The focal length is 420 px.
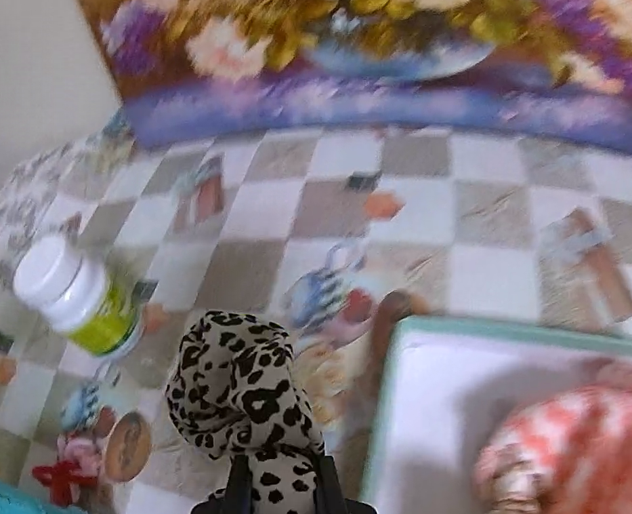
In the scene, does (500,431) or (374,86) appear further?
(374,86)

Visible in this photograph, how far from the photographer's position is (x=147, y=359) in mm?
289

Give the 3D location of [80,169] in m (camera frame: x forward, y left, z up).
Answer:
(0.460, 0.287, 0.126)

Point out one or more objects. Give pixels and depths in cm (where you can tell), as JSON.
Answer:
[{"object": "flower painting", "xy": [406, 3]}, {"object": "leopard-print fabric band", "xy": [235, 395]}, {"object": "orange-and-white cloth", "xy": [581, 456], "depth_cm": 14.8}, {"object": "red bow", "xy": [60, 476], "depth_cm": 21.4}, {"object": "green label", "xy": [107, 322], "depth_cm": 26.5}]

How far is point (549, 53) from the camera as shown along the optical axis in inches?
11.57

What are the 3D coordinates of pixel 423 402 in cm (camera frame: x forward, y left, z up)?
(22.1, -6.2, -8.0)

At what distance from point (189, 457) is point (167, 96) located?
0.375 metres

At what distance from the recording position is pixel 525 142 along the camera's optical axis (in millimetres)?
342

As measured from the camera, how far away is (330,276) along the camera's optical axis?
0.294 meters

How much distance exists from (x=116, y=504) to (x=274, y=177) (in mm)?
300

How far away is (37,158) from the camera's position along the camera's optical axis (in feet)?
2.008

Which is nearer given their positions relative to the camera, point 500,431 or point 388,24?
point 500,431

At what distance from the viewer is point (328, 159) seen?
0.375 metres

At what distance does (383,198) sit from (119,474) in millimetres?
286

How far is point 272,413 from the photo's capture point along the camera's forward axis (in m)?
0.107

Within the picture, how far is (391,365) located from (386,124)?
0.260m

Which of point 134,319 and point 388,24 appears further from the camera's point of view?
point 388,24

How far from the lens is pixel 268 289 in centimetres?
30.0
